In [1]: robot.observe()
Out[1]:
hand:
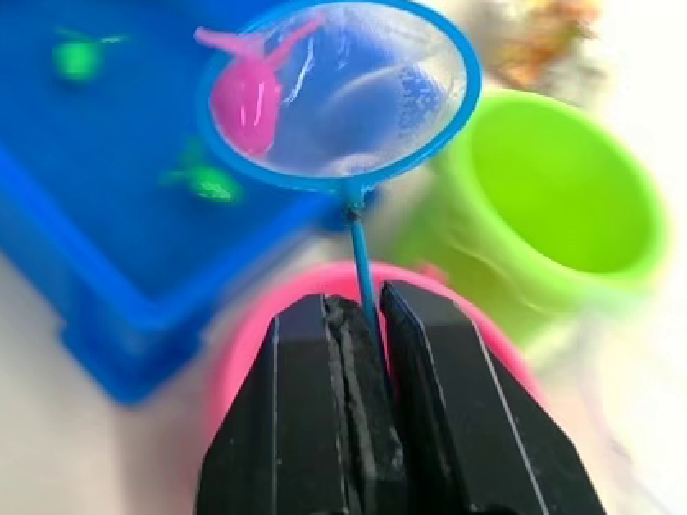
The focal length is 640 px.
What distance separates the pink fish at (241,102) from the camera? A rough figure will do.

18 cm

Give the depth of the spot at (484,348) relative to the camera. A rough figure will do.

7 cm

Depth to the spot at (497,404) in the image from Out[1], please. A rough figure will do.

6 cm

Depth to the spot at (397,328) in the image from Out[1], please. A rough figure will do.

8 cm

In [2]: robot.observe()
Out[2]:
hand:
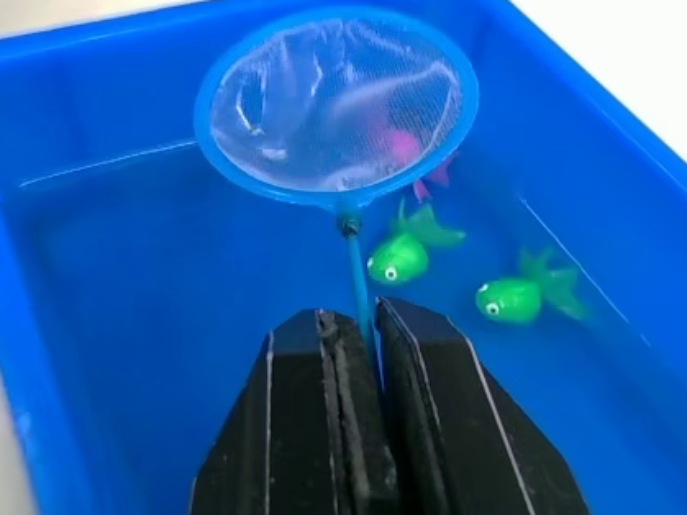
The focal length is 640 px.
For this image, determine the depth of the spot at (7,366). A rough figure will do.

13 cm

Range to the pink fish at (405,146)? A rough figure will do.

17 cm

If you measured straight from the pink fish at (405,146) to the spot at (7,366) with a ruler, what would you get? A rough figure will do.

11 cm

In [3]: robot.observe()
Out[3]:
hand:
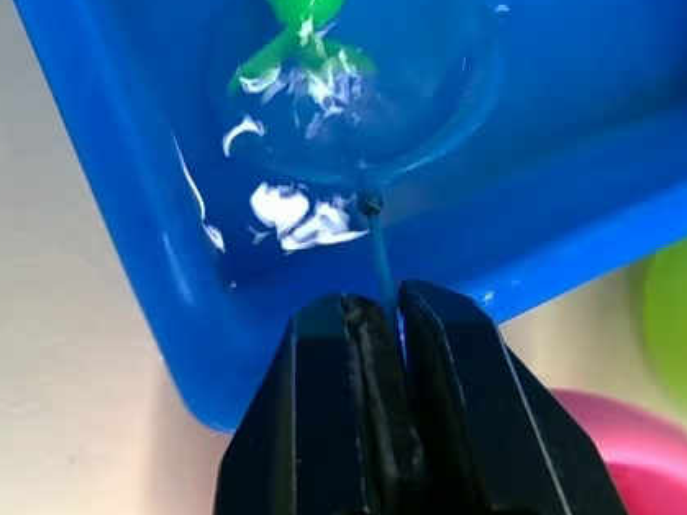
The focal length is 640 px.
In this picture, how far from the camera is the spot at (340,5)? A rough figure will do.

16 cm

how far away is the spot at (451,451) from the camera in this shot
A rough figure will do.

6 cm

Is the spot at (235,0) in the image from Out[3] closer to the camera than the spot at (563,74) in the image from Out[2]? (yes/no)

yes

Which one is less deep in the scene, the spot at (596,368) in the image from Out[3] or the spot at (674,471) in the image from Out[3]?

the spot at (674,471) in the image from Out[3]

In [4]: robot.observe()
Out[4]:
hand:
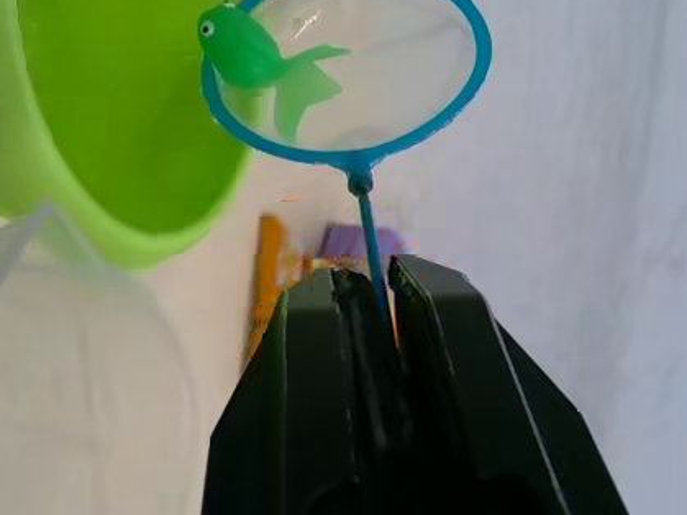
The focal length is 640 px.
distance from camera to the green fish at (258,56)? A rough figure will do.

17 cm

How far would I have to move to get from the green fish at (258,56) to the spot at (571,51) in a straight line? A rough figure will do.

53 cm

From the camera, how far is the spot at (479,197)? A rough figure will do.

66 cm

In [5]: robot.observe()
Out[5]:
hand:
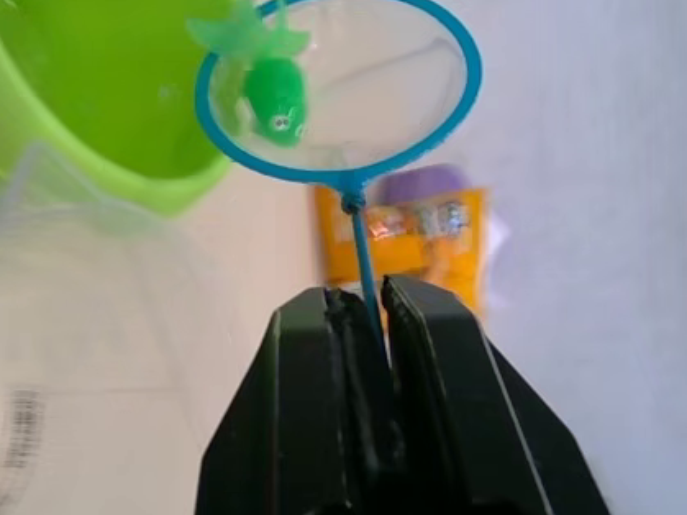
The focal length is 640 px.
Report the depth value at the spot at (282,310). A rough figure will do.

8 cm

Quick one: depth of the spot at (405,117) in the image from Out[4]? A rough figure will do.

16 cm

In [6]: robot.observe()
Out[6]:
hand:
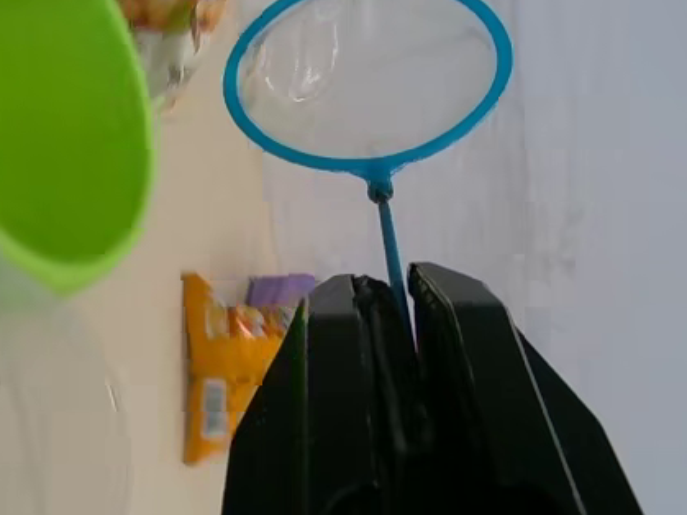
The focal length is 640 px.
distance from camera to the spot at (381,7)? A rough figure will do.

19 cm

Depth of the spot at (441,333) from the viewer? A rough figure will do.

7 cm

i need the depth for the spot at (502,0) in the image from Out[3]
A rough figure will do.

18 cm

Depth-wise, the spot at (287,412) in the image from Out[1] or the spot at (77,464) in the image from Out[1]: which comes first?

the spot at (287,412) in the image from Out[1]

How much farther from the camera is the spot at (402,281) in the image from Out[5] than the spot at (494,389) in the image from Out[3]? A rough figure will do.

2 cm

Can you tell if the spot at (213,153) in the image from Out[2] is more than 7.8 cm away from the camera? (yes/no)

yes

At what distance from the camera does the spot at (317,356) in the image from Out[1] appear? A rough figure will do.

7 cm

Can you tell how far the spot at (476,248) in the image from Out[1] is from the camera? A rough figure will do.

28 cm

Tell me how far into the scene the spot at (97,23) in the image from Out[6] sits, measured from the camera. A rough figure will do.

21 cm

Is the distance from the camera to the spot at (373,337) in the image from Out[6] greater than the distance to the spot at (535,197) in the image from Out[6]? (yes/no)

no

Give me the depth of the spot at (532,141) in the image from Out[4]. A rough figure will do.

64 cm

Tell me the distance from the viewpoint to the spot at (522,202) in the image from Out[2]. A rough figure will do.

23 cm

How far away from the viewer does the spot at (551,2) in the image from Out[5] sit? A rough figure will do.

59 cm

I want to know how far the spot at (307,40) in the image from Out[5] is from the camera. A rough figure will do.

18 cm

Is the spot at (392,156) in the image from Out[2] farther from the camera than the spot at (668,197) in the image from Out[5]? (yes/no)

no

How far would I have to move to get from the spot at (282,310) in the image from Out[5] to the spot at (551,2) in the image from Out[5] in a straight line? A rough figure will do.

59 cm

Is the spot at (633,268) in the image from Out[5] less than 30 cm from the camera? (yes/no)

no

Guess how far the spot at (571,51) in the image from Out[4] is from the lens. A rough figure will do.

62 cm

